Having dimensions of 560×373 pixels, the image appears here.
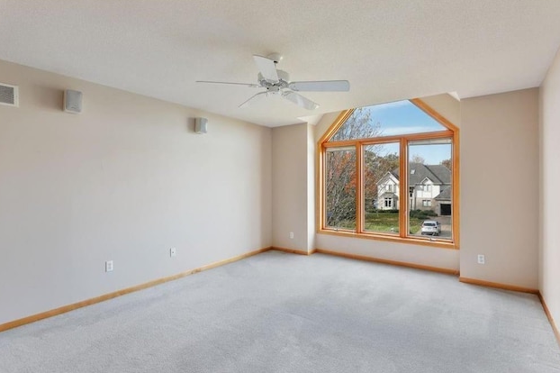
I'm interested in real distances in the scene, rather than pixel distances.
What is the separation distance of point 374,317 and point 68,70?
389 cm

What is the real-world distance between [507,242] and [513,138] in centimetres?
127

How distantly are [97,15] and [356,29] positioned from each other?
1.81m

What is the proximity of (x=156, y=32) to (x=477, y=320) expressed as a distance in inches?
149

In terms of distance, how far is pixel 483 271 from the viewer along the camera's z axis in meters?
3.79

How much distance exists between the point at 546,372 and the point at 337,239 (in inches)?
135

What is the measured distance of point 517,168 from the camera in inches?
140

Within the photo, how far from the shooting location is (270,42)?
238 centimetres

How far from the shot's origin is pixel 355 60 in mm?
2723

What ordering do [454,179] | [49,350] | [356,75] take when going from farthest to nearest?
[454,179] → [356,75] → [49,350]

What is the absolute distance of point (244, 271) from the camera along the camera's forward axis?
4433mm

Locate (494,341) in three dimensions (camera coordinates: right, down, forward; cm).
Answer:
(178, 129, 247)

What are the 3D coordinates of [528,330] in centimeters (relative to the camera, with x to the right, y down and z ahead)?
(221, 128, 265)

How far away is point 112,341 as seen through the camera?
2482 millimetres

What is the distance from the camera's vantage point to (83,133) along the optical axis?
322 cm

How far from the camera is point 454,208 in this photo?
439 centimetres

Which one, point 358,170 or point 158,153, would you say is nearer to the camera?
point 158,153

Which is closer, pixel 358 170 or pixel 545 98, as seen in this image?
pixel 545 98

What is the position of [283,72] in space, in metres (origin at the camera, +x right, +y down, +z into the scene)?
(0.03, -1.01, 2.64)

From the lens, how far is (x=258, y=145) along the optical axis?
557 centimetres

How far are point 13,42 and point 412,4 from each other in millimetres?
3027

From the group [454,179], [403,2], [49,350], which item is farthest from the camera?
[454,179]

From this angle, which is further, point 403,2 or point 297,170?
point 297,170
